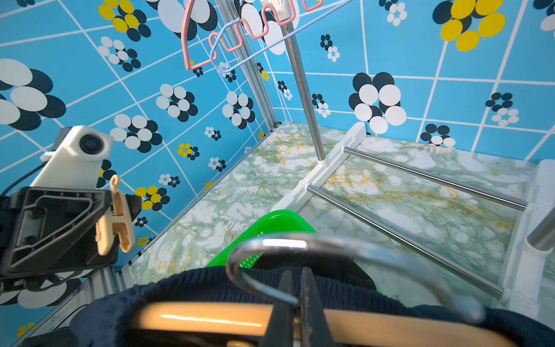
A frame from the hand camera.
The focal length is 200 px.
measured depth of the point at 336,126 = 68.7 cm
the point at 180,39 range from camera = 60.4 cm
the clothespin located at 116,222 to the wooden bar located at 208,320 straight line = 13.4 cm
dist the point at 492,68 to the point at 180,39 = 76.7 cm
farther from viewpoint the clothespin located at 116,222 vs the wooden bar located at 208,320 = the clothespin
